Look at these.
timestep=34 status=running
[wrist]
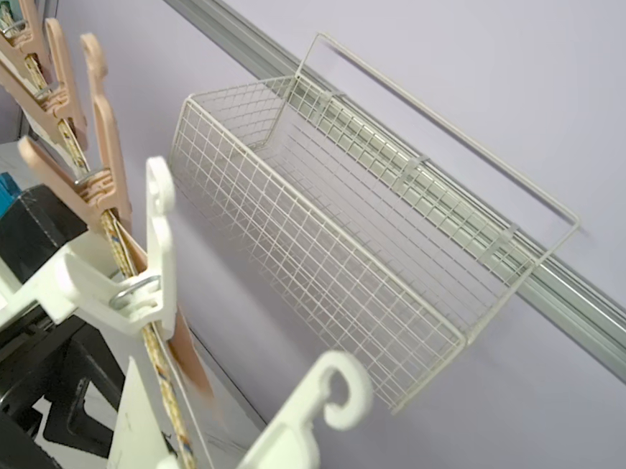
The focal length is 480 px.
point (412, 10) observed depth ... 44.5 centimeters
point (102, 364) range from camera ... 22.9 centimeters
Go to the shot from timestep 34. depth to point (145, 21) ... 61.2 centimeters
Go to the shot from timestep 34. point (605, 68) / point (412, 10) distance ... 14.4 centimeters
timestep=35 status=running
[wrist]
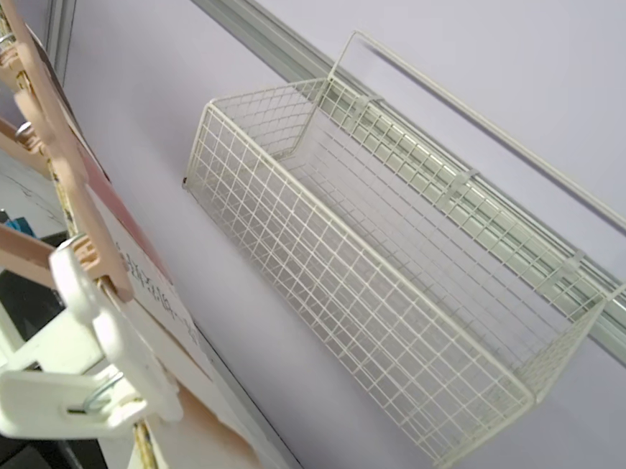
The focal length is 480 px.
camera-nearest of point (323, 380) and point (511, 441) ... point (511, 441)
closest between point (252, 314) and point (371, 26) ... point (371, 26)
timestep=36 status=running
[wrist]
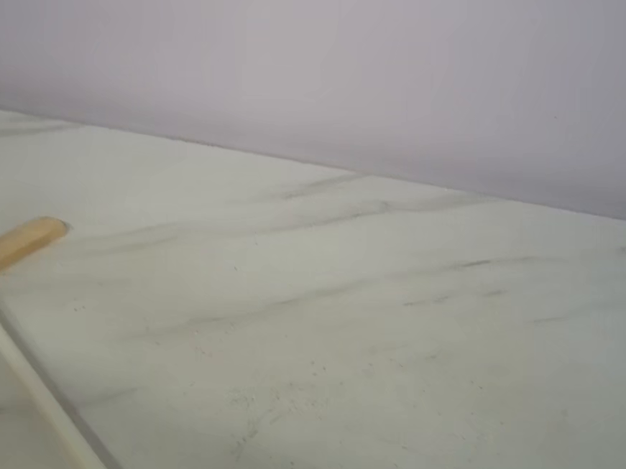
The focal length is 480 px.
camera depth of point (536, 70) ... 54.8 centimeters
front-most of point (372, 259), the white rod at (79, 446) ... the white rod at (79, 446)
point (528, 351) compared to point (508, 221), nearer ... point (528, 351)
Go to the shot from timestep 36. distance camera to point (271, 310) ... 43.2 centimeters
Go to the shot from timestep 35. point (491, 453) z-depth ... 49.3 centimeters
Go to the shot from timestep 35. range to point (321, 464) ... 62.4 centimeters
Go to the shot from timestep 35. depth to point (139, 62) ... 63.1 centimeters
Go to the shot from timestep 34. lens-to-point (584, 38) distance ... 39.5 centimeters
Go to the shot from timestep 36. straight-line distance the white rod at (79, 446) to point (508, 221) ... 47.0 centimeters
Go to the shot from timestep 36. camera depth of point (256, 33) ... 55.3 centimeters
